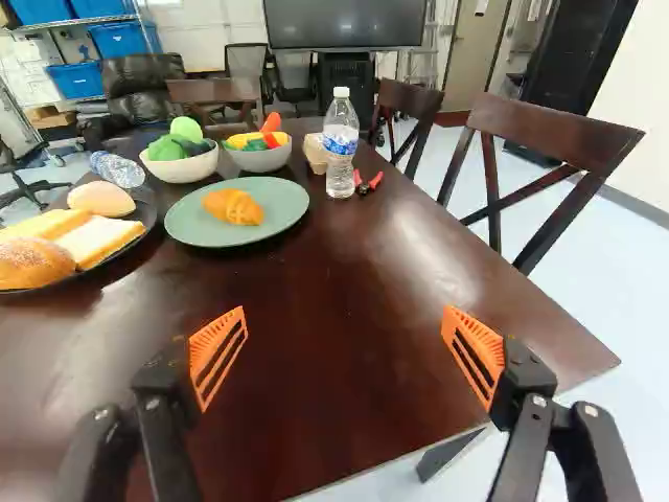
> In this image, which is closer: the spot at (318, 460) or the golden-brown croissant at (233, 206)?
the spot at (318, 460)
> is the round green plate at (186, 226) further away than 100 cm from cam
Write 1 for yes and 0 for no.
0
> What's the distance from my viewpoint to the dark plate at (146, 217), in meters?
0.461 m
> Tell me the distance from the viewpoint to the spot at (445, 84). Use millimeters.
4189 mm
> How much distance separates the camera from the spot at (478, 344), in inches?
5.3 in
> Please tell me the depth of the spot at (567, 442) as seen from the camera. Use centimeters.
10.2 cm
